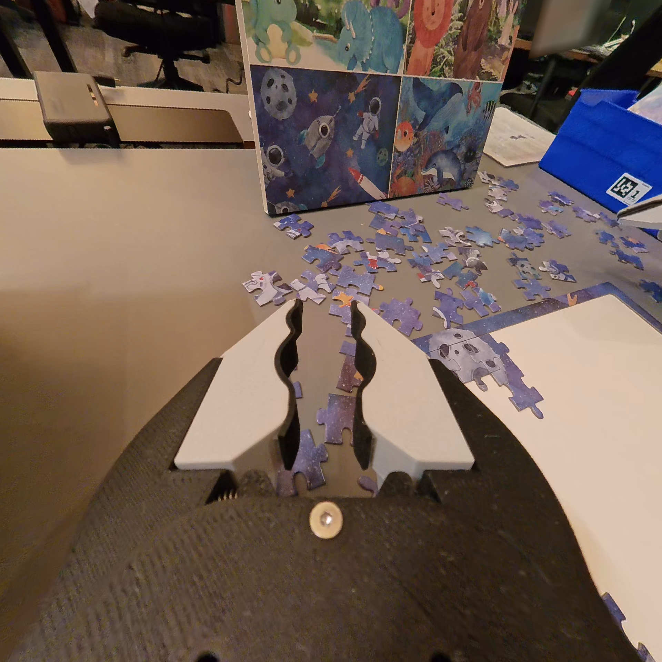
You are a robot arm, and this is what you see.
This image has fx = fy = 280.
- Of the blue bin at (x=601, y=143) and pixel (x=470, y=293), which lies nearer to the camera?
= pixel (x=470, y=293)
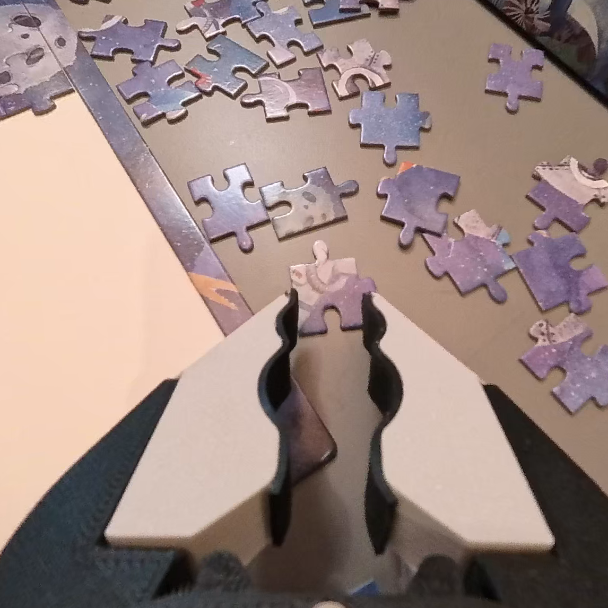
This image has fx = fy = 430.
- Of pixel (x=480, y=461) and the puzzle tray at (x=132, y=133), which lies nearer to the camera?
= pixel (x=480, y=461)
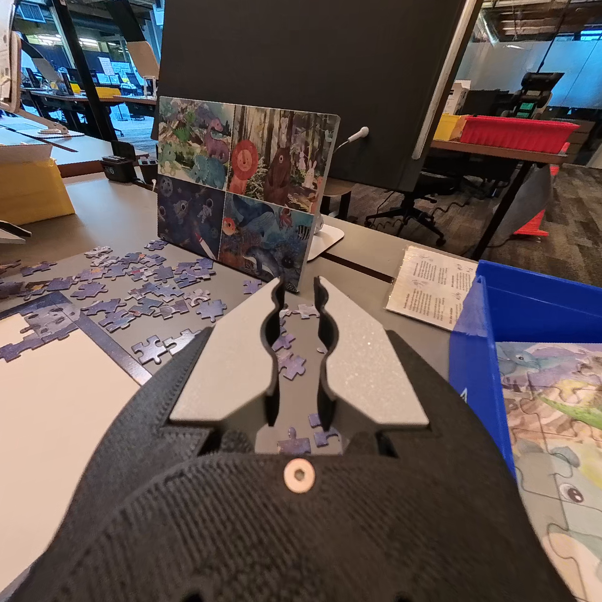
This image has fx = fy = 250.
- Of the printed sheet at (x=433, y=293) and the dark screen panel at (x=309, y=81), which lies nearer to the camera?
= dark screen panel
